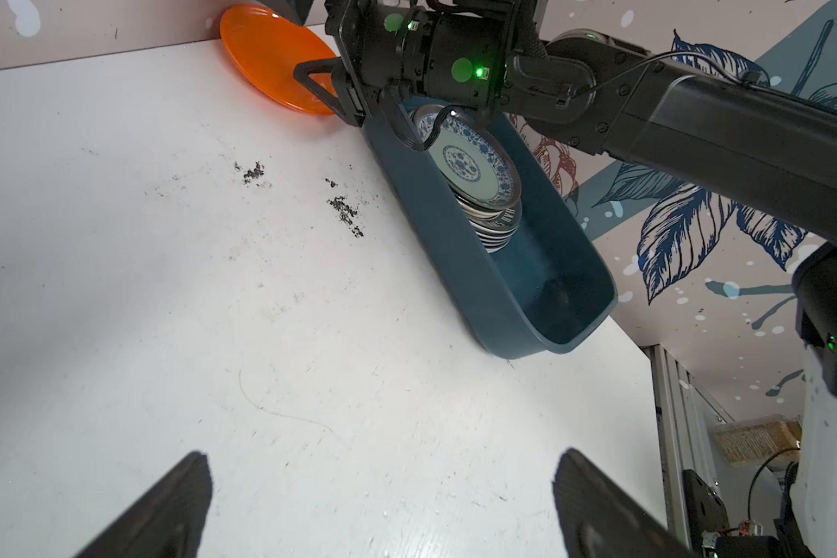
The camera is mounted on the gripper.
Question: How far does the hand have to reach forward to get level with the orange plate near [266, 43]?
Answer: 405 mm

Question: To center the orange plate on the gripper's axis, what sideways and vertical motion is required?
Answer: 123 mm to the left, 103 mm up

